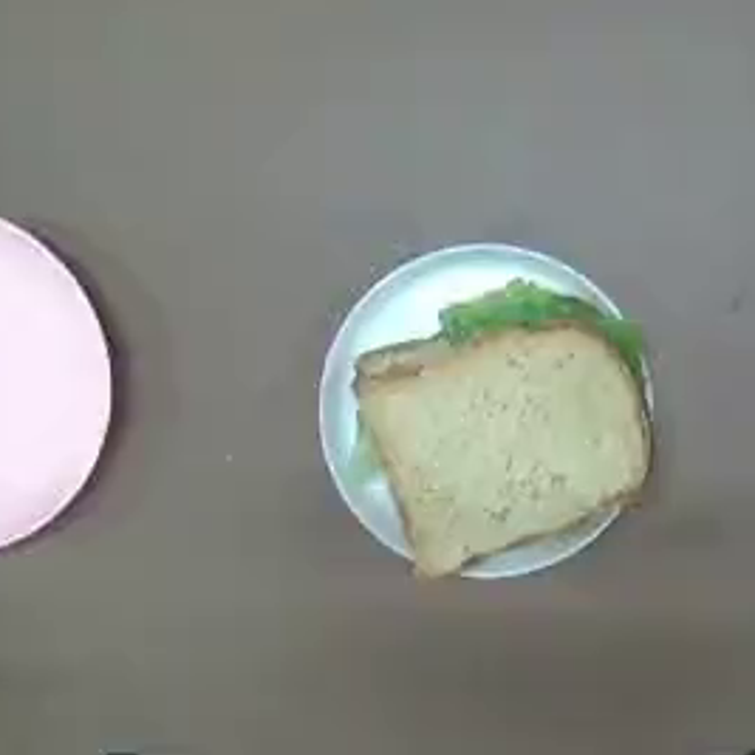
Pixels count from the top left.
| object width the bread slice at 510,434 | 13.8 cm |
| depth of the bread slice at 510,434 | 57.5 cm |
